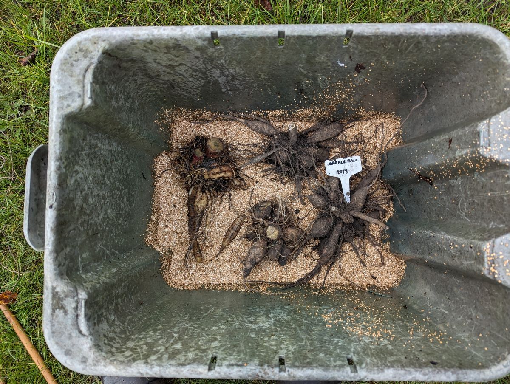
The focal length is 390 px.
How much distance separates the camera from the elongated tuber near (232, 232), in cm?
64.7 cm
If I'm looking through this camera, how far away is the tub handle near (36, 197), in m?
0.484 m
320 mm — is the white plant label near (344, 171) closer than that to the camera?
no
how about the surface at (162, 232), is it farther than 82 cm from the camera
no
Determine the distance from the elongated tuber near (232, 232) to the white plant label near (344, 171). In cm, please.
20.9 cm
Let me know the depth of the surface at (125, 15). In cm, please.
66.9 cm
